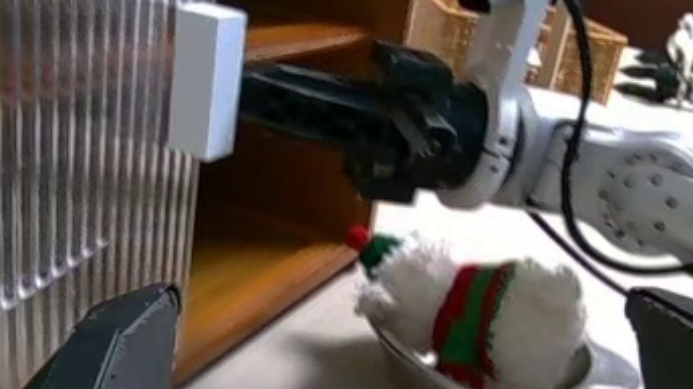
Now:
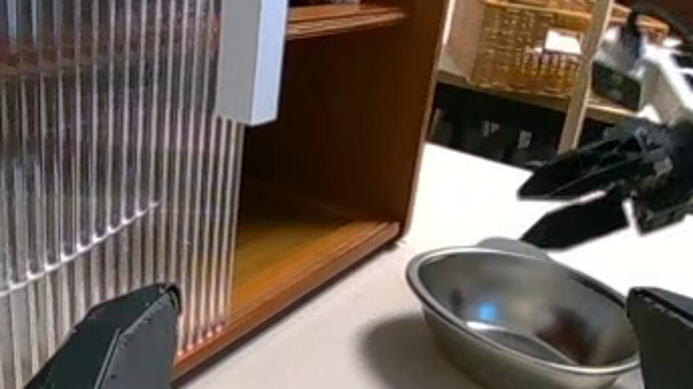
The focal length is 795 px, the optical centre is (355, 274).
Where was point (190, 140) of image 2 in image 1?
[141, 174]
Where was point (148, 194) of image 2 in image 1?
[96, 232]
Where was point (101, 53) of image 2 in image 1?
[49, 86]
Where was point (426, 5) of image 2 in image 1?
[386, 23]
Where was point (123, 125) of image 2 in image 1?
[70, 161]
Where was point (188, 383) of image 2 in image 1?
out of view
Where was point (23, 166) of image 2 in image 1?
out of view
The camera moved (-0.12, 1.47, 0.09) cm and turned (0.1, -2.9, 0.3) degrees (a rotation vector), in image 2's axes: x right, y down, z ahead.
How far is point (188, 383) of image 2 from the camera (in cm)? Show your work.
Match in image 1: out of view, so can't triangulate
Estimated depth ≈ 37.4 cm
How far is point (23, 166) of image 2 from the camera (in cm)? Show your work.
Match in image 1: out of view, so can't triangulate
Estimated depth ≈ 26.9 cm
